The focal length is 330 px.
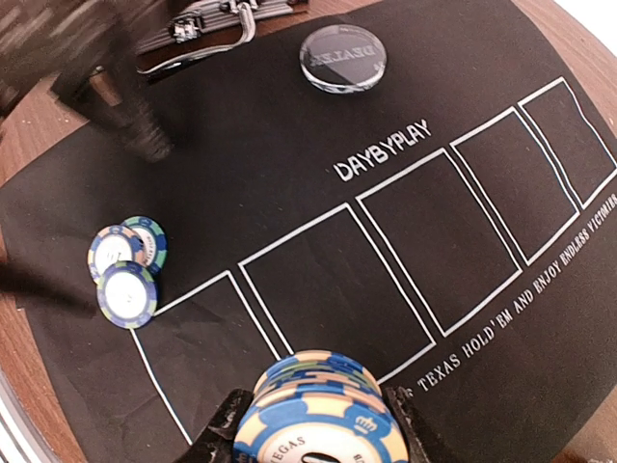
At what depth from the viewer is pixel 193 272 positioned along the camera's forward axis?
0.17 metres

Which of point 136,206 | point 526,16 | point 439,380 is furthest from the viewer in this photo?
point 526,16

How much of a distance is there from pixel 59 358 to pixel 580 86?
478 millimetres

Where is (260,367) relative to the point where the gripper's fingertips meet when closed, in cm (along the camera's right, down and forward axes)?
(-2.9, 1.9, 7.1)

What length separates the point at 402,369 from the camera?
164 millimetres

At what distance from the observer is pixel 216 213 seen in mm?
184

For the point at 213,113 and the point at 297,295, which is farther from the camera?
the point at 213,113

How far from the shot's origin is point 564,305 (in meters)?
0.17

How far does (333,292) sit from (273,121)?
11.3 cm

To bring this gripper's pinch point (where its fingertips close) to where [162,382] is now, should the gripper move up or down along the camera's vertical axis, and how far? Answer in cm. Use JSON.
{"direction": "down", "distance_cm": 3.1}

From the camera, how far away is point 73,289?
0.17 meters

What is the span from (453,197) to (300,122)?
0.11 m

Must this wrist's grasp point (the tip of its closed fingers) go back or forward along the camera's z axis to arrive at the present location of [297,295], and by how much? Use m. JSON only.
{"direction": "forward", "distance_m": 0.082}

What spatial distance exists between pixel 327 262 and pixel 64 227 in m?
0.18

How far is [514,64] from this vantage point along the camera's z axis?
0.22 meters

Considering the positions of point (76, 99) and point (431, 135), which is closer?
point (76, 99)

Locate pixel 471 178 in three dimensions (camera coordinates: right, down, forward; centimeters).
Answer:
(10.3, -3.3, 19.5)

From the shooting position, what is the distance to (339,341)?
16.8 cm

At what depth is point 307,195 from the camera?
7.43 inches

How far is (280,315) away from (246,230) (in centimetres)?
5.1

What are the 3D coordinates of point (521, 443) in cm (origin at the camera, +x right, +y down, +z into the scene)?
(13.2, 13.5, 14.7)

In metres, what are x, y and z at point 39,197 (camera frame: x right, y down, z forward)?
(-0.201, -0.024, 0.181)

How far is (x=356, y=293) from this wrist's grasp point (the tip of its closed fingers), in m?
0.09

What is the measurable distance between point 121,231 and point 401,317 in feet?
0.56

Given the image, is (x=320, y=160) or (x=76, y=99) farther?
(x=320, y=160)

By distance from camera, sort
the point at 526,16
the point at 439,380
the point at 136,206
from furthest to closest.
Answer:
the point at 526,16, the point at 136,206, the point at 439,380

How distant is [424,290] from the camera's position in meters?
0.18
